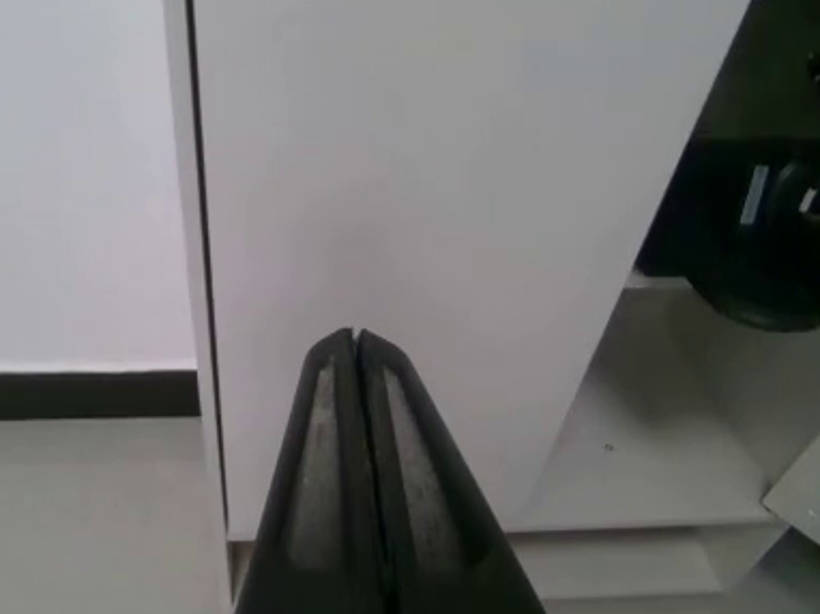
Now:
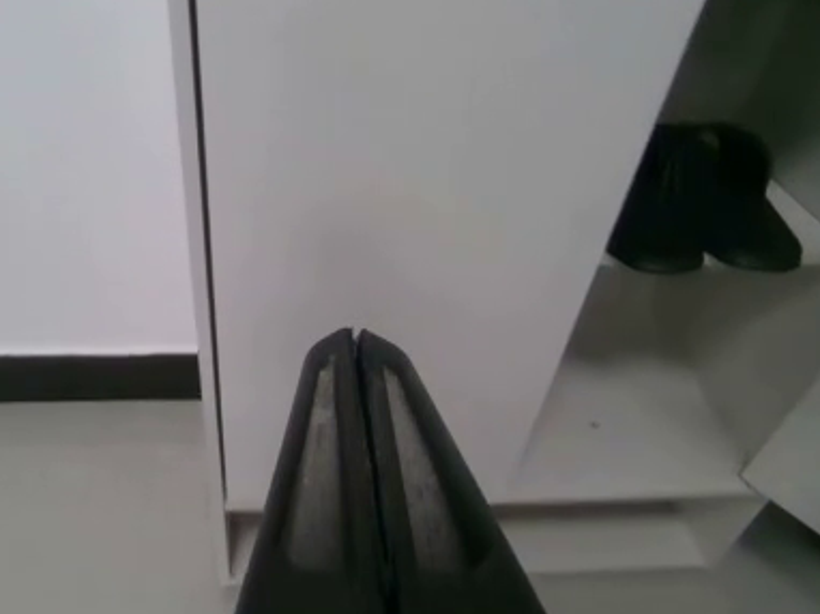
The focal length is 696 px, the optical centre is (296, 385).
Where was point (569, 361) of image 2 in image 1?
[591, 380]
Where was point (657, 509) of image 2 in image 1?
[673, 533]
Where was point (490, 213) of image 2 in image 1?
[508, 240]
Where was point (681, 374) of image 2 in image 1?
[698, 394]
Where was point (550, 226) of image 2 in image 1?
[572, 253]
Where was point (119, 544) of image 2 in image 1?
[116, 569]
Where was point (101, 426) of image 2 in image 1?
[99, 444]
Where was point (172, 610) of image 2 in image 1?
out of view
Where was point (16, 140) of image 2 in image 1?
[8, 153]
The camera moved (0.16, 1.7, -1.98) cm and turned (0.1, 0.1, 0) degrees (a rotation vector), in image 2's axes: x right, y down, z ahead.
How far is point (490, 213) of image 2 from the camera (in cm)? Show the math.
Match in image 1: (508, 240)
Lens distortion: small
Corrected for the turn = (508, 240) rotated by (-0.1, -0.1, 0) degrees = (507, 241)
Parallax in y = 241 - 213 = 28 px
Pixels from centre = 241 - 385 = -144 px
Depth = (focal length * move down - pixels from centre * move ahead) / parallax = (696 * 1.7 - (-144) * (-1.98)) / 28 = (1183.2 - 285.12) / 28 = 898.08 / 28 = 32.1 cm
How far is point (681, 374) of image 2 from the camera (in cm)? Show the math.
Match in image 1: (698, 394)
Lens distortion: small
Corrected for the turn = (698, 394) rotated by (-0.1, -0.1, 0) degrees = (696, 395)
Parallax in y = 395 - 374 = 21 px
Pixels from centre = 395 - 385 = 10 px
Depth = (focal length * move down - pixels from centre * move ahead) / parallax = (696 * 1.7 - 10 * (-1.98)) / 21 = (1183.2 - (-19.8)) / 21 = 1203 / 21 = 57.3 cm
